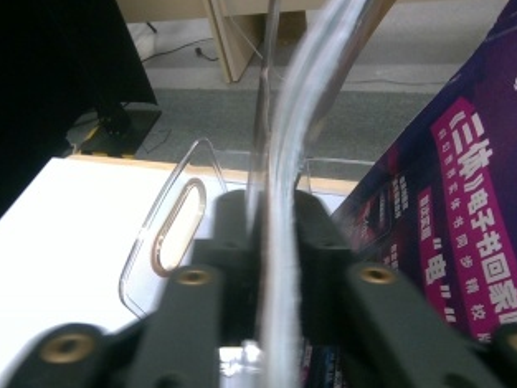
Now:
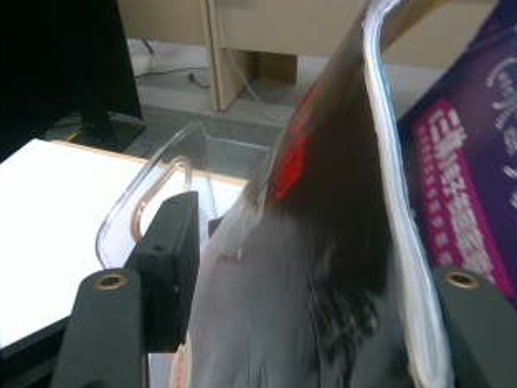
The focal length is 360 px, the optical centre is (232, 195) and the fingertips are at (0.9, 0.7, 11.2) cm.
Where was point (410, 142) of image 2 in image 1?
[431, 147]
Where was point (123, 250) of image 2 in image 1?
[147, 286]
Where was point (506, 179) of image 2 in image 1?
out of view
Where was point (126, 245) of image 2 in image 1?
[150, 280]
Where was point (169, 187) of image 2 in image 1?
[184, 213]
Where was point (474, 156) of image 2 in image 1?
[504, 184]
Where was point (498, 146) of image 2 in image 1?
out of view
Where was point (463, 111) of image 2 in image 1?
[488, 119]
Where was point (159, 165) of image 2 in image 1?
[171, 193]
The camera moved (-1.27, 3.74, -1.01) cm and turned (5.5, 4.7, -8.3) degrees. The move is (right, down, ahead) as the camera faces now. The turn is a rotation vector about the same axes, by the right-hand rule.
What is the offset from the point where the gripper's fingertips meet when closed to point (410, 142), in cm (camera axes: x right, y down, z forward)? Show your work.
In image 1: (431, 147)
Lens distortion: small
Without the rotation = (431, 147) rotated by (-5.5, -4.7, 8.3) degrees = (395, 209)
Shift in y = 209 - 142 = 67 px
Pixels from centre = 209 - 195 = 14 px
Depth = (focal length * move down - pixels from centre * move ahead) / shift = (360 * 3.74 - 14 * (-1.01)) / 67 = (1346.4 - (-14.14)) / 67 = 1360.54 / 67 = 20.3 cm
Right of the camera = (x - centre x) * depth / focal length = (410 - 232) * 20.3 / 360 = 10.0 cm
Down from the camera = (y - centre y) * depth / focal length = (142 - 195) * 20.3 / 360 = -3.0 cm
From the fingertips = (right, down, depth) - fingertips = (10.0, -3.0, 20.3) - (0.9, 0.7, 11.2) = (9.1, -3.7, 9.1) cm
Between the fingers? no
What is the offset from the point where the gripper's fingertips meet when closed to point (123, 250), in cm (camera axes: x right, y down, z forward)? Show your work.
In image 1: (147, 286)
Lens distortion: small
Without the rotation = (147, 286) rotated by (-5.5, -4.7, 8.3) degrees = (97, 310)
Shift in y = 310 - 250 = 60 px
Pixels from centre = 310 - 195 = 115 px
Depth = (focal length * move down - pixels from centre * move ahead) / shift = (360 * 3.74 - 115 * (-1.01)) / 60 = (1346.4 - (-116.15)) / 60 = 1462.55 / 60 = 24.4 cm
Right of the camera = (x - centre x) * depth / focal length = (123 - 232) * 24.4 / 360 = -7.4 cm
Down from the camera = (y - centre y) * depth / focal length = (250 - 195) * 24.4 / 360 = 3.7 cm
From the fingertips = (right, down, depth) - fingertips = (-7.4, 3.7, 24.4) - (0.9, 0.7, 11.2) = (-8.3, 3.0, 13.2) cm
Between the fingers? no
